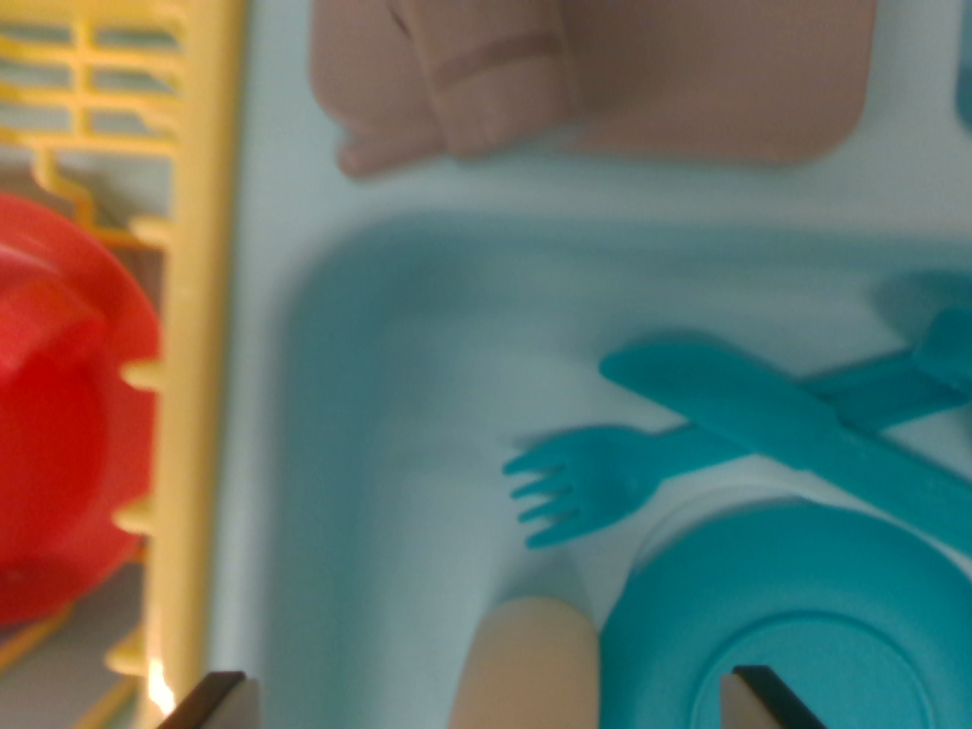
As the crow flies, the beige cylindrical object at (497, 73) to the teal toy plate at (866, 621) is 16.1cm.
